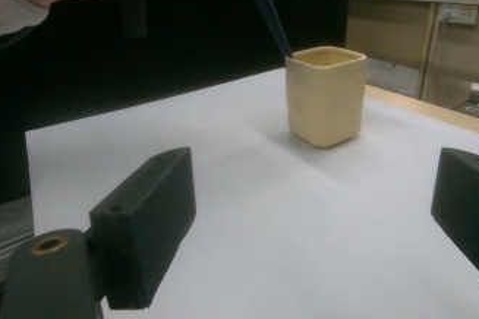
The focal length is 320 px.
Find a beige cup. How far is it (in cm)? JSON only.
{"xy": [325, 69], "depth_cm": 35.7}
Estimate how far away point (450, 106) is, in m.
2.08
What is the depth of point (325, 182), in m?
0.35
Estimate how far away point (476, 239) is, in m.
0.09
